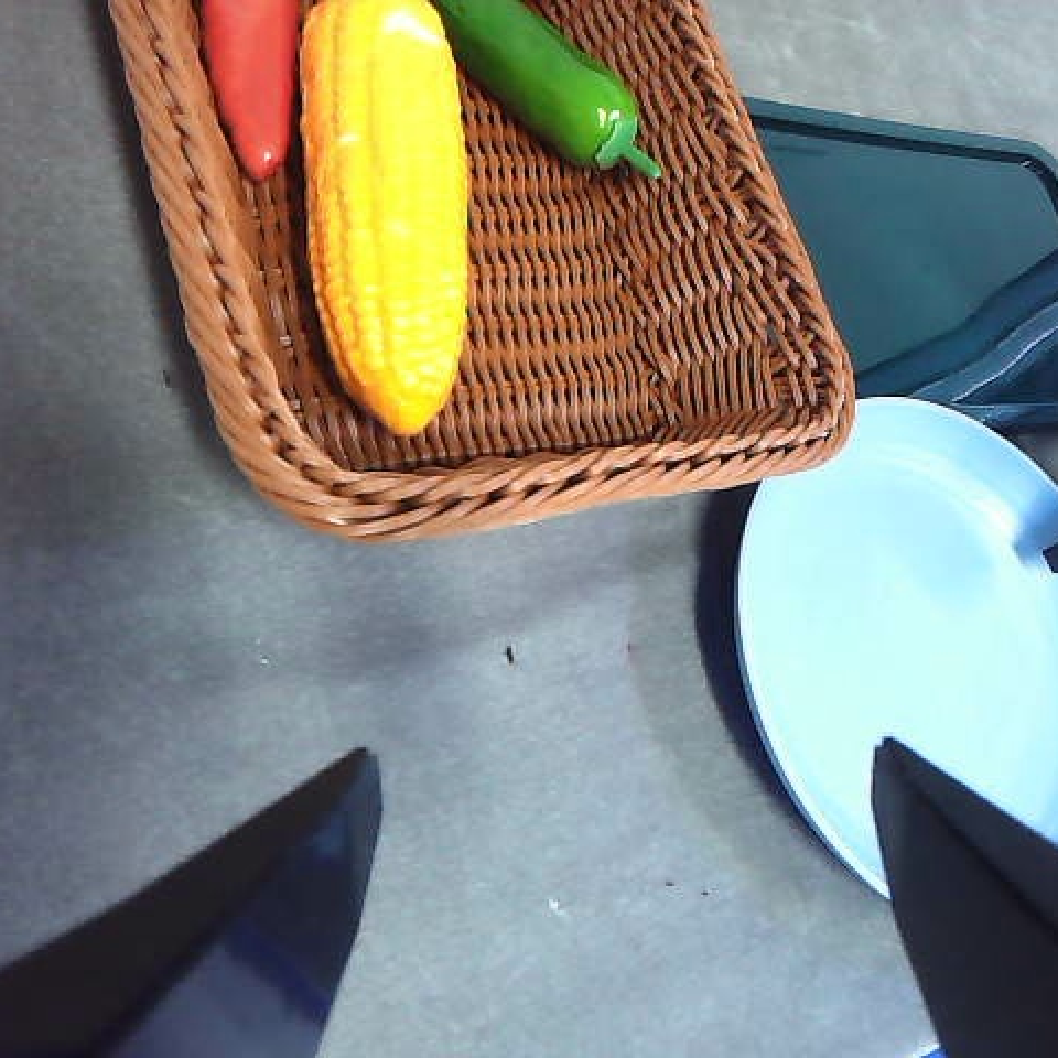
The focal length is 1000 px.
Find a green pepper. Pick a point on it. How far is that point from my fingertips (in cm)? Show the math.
Where the fingertips would meet: at (637, 770), depth ≈ 12.3 cm
Green pepper: at (541, 76), depth ≈ 34.1 cm
Forward = object depth - fingertip depth = 34.1 - 12.3 = 21.8 cm
Right of the fingertips ≈ -3.1 cm
Down from the fingertips ≈ -18.4 cm
Distance = sqrt(forward^2 + right^2 + down^2) = sqrt(21.8^2 + (-3.1)^2 + (-18.4)^2) = 28.7 cm
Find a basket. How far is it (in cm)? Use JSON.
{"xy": [635, 375], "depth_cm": 35.3}
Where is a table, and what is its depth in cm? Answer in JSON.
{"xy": [175, 664], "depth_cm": 26.2}
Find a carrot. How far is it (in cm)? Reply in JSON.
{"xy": [252, 76], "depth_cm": 29.0}
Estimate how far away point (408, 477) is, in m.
0.239
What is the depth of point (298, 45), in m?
0.304
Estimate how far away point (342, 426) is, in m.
0.296
